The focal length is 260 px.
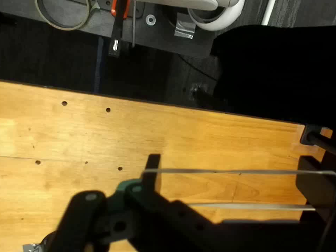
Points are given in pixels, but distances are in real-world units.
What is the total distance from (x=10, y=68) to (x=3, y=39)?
0.383ft

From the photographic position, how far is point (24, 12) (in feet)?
2.014

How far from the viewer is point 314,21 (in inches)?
51.32

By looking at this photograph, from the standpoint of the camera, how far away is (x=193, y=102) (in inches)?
53.71

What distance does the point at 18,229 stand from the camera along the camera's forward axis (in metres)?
0.558

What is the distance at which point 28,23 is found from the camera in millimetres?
1131

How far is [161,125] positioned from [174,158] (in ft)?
0.278

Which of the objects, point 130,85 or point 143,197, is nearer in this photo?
point 143,197

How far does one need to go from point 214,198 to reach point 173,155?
162 millimetres

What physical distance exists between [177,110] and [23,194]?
354 mm

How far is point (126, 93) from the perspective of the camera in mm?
1295

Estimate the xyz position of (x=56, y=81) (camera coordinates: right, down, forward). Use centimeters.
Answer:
(-51.5, -20.4, 122.6)

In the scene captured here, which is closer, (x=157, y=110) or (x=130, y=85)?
(x=157, y=110)

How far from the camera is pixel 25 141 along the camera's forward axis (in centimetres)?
49.8

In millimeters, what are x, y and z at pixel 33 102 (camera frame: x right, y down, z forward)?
(-241, -43, 477)

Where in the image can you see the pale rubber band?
(264, 172)

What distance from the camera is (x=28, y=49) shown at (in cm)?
116.3

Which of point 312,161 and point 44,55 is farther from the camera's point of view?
point 44,55
